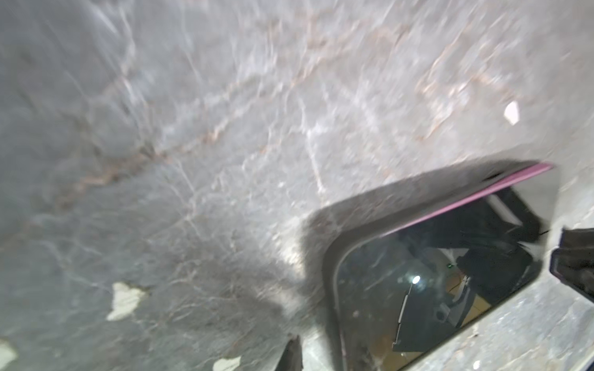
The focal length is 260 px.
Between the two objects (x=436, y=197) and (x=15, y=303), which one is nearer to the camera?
(x=15, y=303)

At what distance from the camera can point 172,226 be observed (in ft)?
0.283

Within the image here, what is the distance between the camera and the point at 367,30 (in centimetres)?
10.1

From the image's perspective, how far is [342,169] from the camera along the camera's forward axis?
0.340 feet

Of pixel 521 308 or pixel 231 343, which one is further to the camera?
pixel 521 308

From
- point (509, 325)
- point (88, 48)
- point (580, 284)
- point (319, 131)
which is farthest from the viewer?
point (509, 325)

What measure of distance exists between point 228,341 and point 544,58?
0.210 metres

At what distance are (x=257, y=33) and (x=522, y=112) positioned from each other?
0.148m

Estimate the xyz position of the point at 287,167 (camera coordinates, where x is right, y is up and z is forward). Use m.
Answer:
(-0.002, 0.006, 0.096)

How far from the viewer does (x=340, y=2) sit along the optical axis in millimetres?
96

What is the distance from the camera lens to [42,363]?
79 millimetres

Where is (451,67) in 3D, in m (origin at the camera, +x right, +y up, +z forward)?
(0.071, 0.050, 0.117)

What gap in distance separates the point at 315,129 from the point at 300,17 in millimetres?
34

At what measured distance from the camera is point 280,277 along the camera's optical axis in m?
0.100

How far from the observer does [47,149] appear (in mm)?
76

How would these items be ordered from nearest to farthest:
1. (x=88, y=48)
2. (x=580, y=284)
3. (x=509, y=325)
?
(x=88, y=48) → (x=580, y=284) → (x=509, y=325)

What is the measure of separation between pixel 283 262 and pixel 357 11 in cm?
9.1

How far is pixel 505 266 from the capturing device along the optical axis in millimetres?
132

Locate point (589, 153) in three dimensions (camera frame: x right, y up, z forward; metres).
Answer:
(0.214, 0.023, 0.169)

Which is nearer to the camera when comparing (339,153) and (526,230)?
(339,153)

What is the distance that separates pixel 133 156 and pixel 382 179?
88 mm

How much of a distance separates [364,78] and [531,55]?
0.112m

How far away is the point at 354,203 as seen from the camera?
0.107 metres
